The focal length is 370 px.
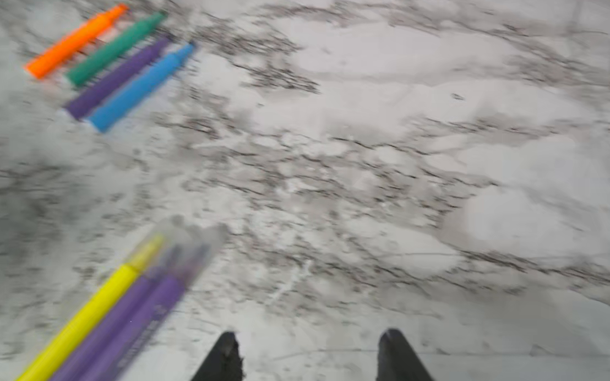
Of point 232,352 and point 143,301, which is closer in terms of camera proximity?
point 232,352

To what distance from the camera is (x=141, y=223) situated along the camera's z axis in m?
0.273

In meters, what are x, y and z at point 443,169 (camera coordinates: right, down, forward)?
(0.096, -0.015, 0.255)

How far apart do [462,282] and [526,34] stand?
21.5cm

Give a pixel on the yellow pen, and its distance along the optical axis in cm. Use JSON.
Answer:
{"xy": [71, 335], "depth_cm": 23.0}

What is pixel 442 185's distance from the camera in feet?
0.818

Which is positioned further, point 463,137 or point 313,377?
point 463,137

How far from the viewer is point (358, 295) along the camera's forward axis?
225 mm

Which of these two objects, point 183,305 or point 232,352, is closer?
point 232,352

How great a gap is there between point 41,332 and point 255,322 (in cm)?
13.9

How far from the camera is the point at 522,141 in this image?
0.835ft

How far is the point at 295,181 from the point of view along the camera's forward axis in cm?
26.9

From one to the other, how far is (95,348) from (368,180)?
19.1cm

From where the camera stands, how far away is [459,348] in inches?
8.07

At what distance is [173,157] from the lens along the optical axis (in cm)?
29.7

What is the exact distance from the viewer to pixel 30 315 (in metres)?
0.253

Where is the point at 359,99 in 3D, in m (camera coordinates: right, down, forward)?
(0.045, -0.070, 0.295)

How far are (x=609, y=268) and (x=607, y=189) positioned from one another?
5.0cm
